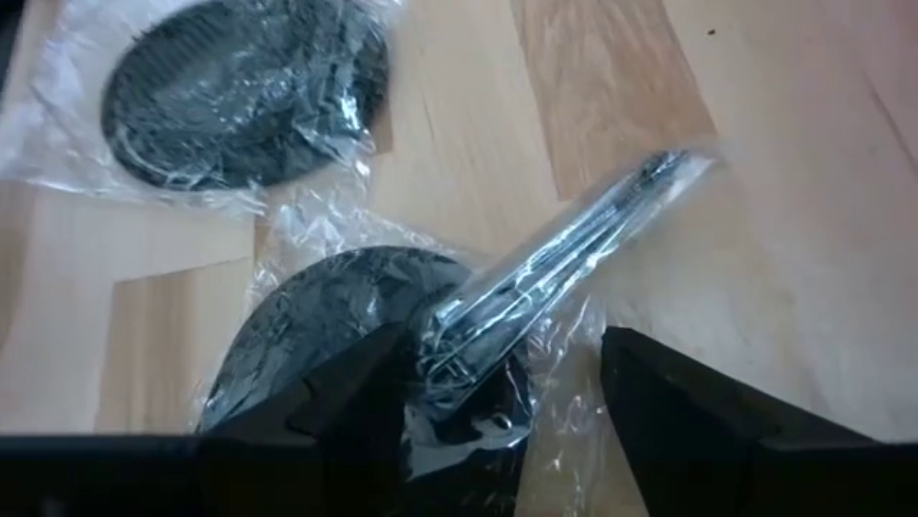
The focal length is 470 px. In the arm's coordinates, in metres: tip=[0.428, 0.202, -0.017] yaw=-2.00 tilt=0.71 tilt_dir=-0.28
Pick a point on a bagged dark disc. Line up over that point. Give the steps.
Bagged dark disc: pixel (309, 333)
Where the gripper would land: (503, 340)
Offset right in the picture ≈ -0.045 m
Offset up in the picture ≈ 0.000 m
Picture right, in the arm's axes = (cos(yaw), sin(yaw)) = (cos(-2.00), sin(-2.00)) = (-0.416, -0.909)
Picture up, in the arm's axes = (-sin(yaw), cos(yaw)) = (0.909, -0.416)
Move = offset right × picture right + offset up × picture up = -0.045 × (-0.416, -0.909) + 0.000 × (0.909, -0.416) = (0.019, 0.041) m
Target = tip + move = (0.428, 0.202) + (0.019, 0.041) = (0.447, 0.243) m
Length of the move = √(0.019² + 0.041²) = 0.045 m
Lined up to begin with (within 0.02 m)? 0.045 ≥ 0.02, so no
